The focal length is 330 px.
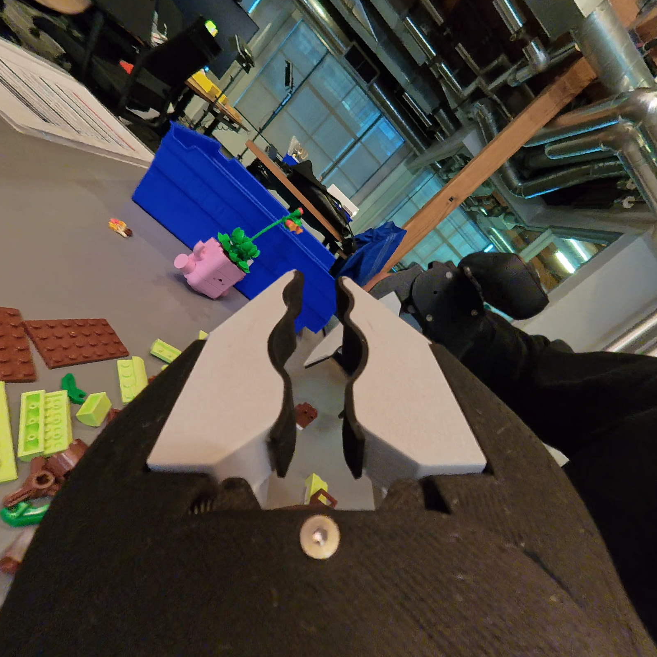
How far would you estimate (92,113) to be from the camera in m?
0.481

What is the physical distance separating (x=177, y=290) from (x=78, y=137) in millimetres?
257

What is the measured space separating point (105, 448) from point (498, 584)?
7.2 cm

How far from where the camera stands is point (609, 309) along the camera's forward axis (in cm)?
285.5

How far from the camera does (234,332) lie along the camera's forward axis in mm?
98

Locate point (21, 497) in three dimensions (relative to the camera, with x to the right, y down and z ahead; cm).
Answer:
(-11.8, 6.4, 13.0)

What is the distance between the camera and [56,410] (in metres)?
0.159

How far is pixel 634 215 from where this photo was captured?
2795mm

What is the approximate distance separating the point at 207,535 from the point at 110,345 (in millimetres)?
205

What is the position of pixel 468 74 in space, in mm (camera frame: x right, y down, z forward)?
(1675, -3056, 3826)

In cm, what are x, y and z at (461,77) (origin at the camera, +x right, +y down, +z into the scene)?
(161.1, -306.9, 388.7)

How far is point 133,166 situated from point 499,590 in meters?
0.582

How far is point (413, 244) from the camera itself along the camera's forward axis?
9.488 ft

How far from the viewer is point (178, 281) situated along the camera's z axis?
0.338 meters

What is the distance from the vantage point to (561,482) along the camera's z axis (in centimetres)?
6.4

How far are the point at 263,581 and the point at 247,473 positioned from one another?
2.3cm

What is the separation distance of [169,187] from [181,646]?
0.428 m

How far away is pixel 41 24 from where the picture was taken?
150.4 cm
